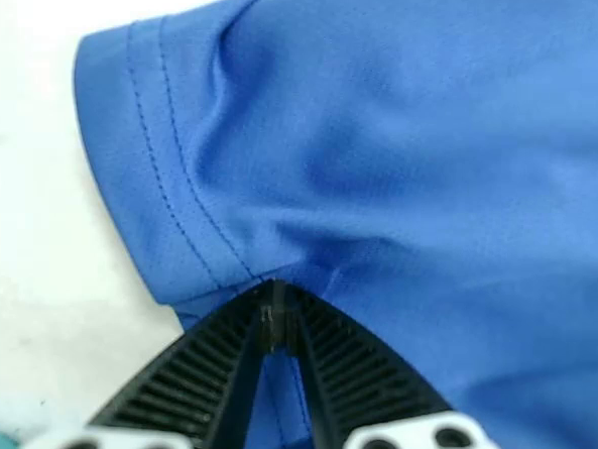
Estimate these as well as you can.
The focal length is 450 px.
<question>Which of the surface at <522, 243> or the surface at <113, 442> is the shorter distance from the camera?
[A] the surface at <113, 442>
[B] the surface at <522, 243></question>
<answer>A</answer>
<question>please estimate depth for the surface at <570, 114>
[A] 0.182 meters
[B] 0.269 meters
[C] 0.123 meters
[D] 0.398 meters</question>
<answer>C</answer>
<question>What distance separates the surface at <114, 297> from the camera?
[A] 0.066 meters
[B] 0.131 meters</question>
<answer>B</answer>
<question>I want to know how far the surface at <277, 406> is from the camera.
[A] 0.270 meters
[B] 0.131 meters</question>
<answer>B</answer>
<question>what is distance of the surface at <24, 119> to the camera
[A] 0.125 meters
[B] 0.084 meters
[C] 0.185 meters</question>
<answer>A</answer>
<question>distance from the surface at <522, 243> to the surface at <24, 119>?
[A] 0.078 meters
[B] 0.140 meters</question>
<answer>B</answer>
